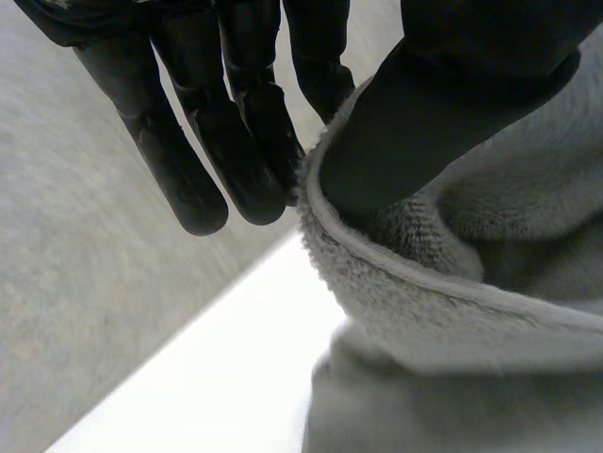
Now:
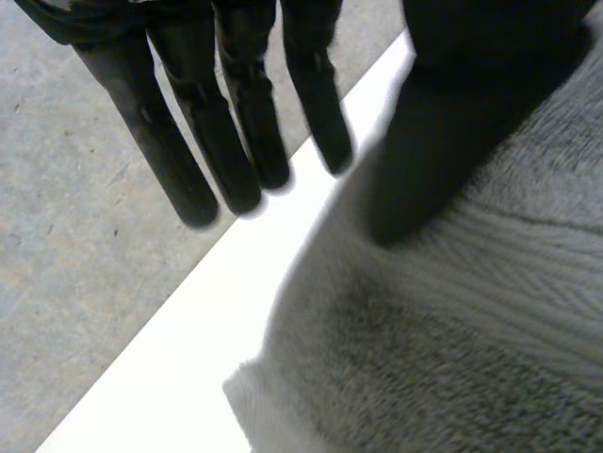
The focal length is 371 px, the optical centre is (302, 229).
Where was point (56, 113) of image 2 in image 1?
[81, 237]
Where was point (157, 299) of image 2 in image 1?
[127, 371]
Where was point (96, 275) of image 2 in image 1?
[87, 351]
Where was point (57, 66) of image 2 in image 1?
[89, 205]
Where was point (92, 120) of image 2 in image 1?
[106, 243]
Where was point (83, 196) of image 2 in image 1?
[88, 296]
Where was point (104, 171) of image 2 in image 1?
[107, 278]
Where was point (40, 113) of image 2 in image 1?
[70, 237]
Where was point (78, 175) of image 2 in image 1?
[88, 281]
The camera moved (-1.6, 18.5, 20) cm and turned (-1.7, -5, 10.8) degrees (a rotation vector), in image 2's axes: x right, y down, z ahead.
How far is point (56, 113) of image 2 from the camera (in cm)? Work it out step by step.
Same point in image 1: (81, 237)
Lens distortion: small
With the camera's turn undone = (81, 237) rotated by (1.7, 5, -10.8) degrees = (127, 262)
Disparity in y = 262 - 113 = 149 px
Pixels from centre = 262 - 229 = 33 px
Depth = (focal length × move down - pixels from centre × move ahead) / disparity = (371 × 18.5 - 33 × 20) / 149 = (6863.5 - 660) / 149 = 6203.5 / 149 = 41.6 cm
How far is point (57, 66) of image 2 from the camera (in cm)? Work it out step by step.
Same point in image 1: (89, 205)
Lens distortion: small
With the camera's turn undone = (89, 205) rotated by (1.7, 5, -10.8) degrees = (128, 231)
Disparity in y = 231 - 66 = 165 px
Pixels from centre = 231 - 229 = 2 px
Depth = (focal length × move down - pixels from centre × move ahead) / disparity = (371 × 18.5 - 2 × 20) / 165 = (6863.5 - 40) / 165 = 6823.5 / 165 = 41.4 cm
